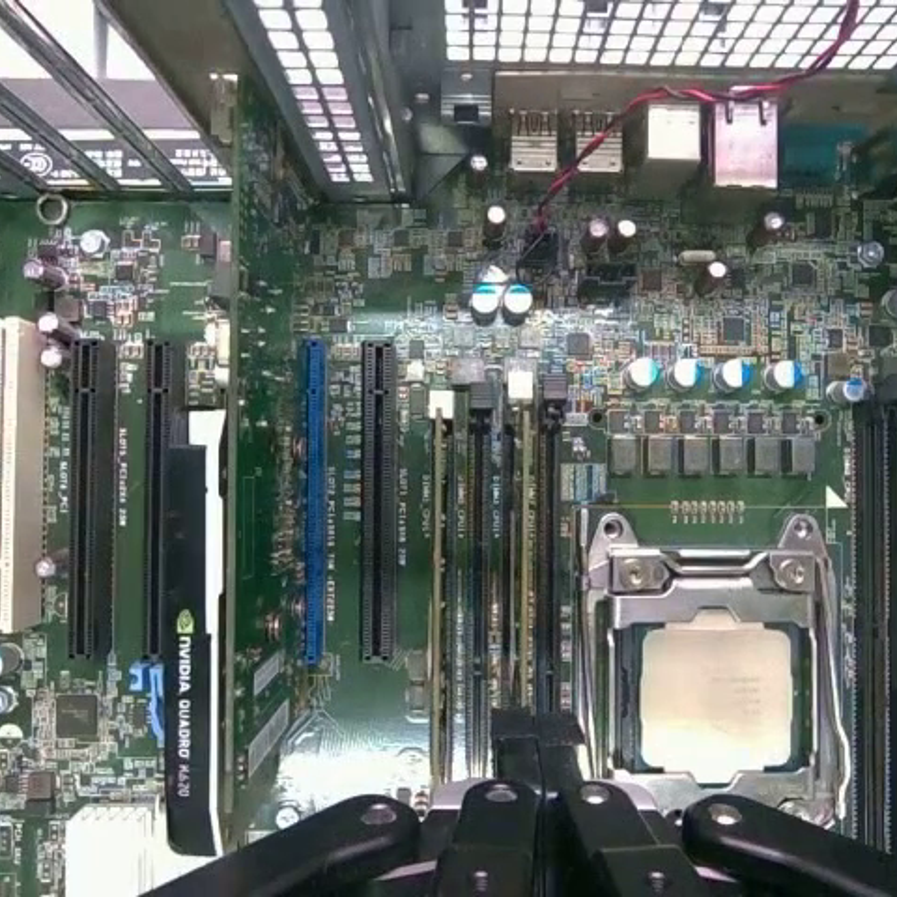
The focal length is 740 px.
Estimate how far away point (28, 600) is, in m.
0.20
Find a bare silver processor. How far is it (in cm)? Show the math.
Pixel: (720, 703)
Edge pixels: (640, 697), (793, 697)
Size in pixels = 793 - 640 = 153 px
Physical size ≈ 4.4 cm
Distance = focal length · physical size / size in pixels = 740 · 4.4 / 153 = 21.3 cm
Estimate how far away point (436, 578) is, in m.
0.21
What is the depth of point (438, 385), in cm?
21.6
